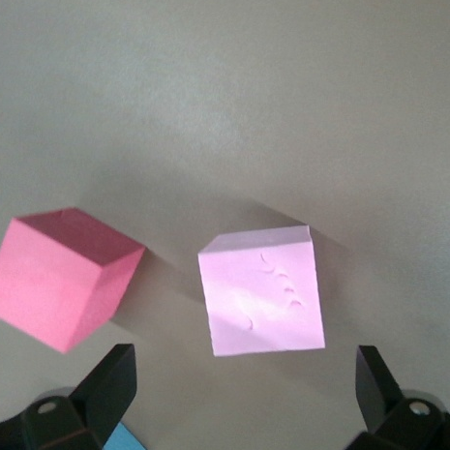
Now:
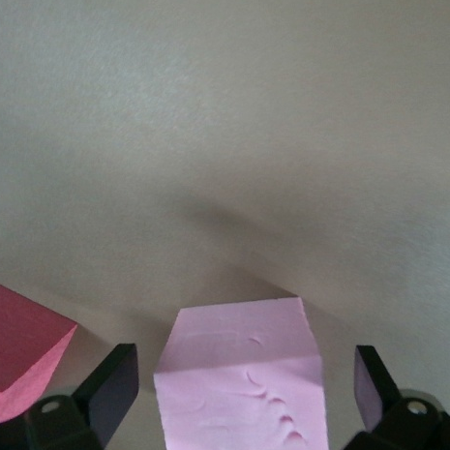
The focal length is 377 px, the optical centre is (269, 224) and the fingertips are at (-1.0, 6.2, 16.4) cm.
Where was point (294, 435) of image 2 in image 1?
[295, 303]
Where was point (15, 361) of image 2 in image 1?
[109, 254]
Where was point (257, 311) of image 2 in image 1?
[274, 231]
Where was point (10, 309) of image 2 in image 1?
[101, 230]
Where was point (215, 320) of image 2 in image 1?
[242, 236]
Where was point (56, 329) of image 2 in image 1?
[132, 245]
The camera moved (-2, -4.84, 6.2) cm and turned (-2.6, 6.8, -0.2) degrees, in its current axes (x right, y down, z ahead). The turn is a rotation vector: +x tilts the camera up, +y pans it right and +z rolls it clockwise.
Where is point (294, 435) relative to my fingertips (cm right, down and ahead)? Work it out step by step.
Match in image 1: (295, 303)
Lens distortion: small
Without the rotation = (295, 303) rotated by (2.6, -6.8, 0.2) degrees = (250, 285)
Shift in y = 285 - 435 = -150 px
Pixels from centre = 285 - 224 = 61 px
Depth = (focal length * move down - pixels from centre * move ahead) / shift = (377 * (-4.84) - 61 * 6.2) / (-150) = (-1824.68 - 378.2) / (-150) = -2202.88 / (-150) = 14.7 cm
Right of the camera = (x - centre x) * depth / focal length = (294 - 269) * 14.7 / 377 = 1.0 cm
Down from the camera = (y - centre y) * depth / focal length = (435 - 224) * 14.7 / 377 = 8.2 cm
Offset = (right, down, depth) - fingertips = (1.0, 8.2, 14.7) - (-1.0, 6.2, 16.4) = (2.0, 2.0, -1.7) cm
Would closing now pinch that exact spot? no
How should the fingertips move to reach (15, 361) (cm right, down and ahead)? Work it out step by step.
Match in image 1: (109, 254)
Lens distortion: small
Without the rotation = (109, 254) rotated by (2.6, -6.8, 0.2) degrees = (54, 237)
Shift in y = 237 - 361 = -124 px
Pixels from centre = 237 - 224 = 13 px
Depth = (focal length * move down - pixels from centre * move ahead) / shift = (377 * (-4.84) - 13 * 6.2) / (-124) = (-1824.68 - 80.6) / (-124) = -1905.28 / (-124) = 15.4 cm
Right of the camera ≈ -10.6 cm
Down from the camera ≈ 5.6 cm
Offset = (right, down, depth) - fingertips = (-10.6, 5.6, 15.4) - (-1.0, 6.2, 16.4) = (-9.6, -0.6, -1.0) cm
Would closing now pinch that exact spot? no
